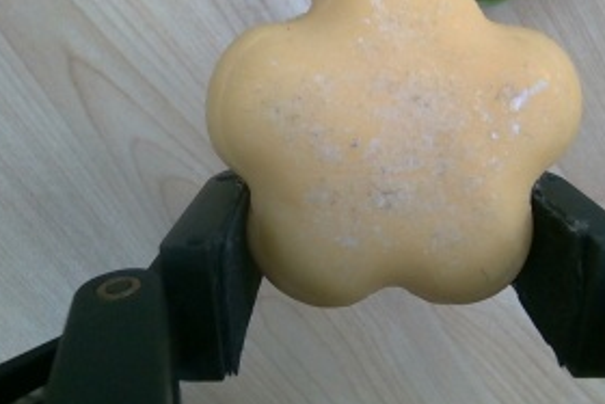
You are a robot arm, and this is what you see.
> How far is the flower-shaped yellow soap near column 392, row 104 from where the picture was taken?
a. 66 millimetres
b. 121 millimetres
a. 66 millimetres
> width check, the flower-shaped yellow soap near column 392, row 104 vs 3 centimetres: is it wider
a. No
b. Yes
b. Yes
